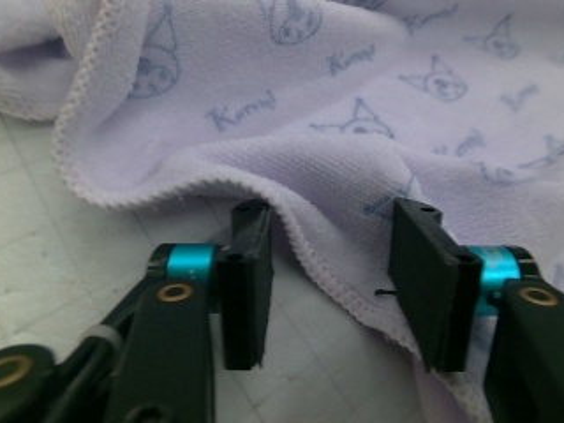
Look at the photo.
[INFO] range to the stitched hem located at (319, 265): 9.3 cm
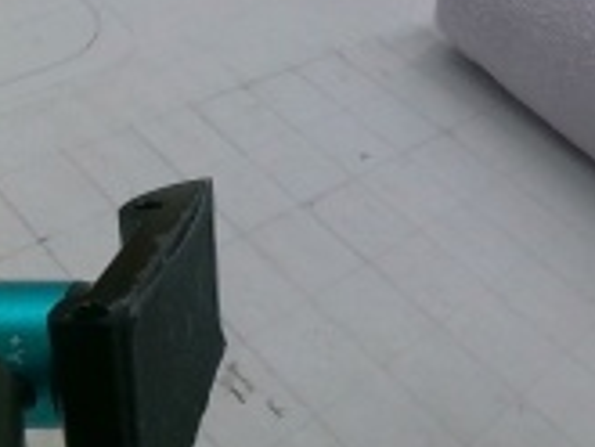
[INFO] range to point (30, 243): 17.9 cm
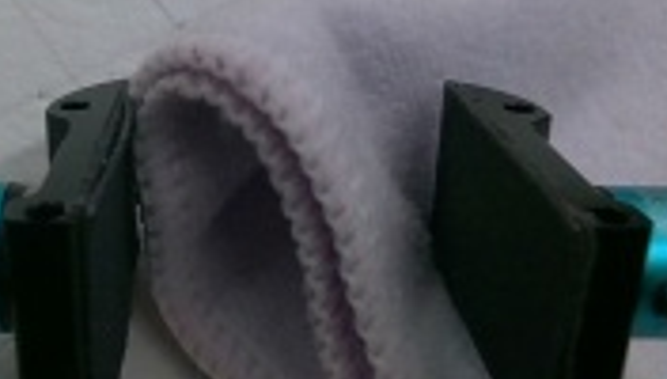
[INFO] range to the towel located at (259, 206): 9.1 cm
